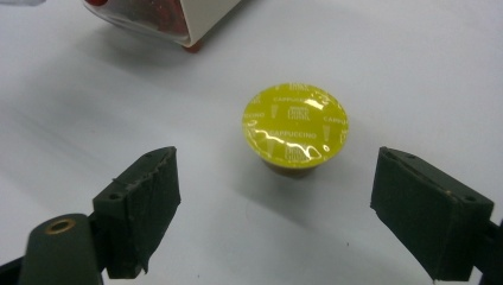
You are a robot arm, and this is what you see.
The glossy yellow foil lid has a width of 2 inches.
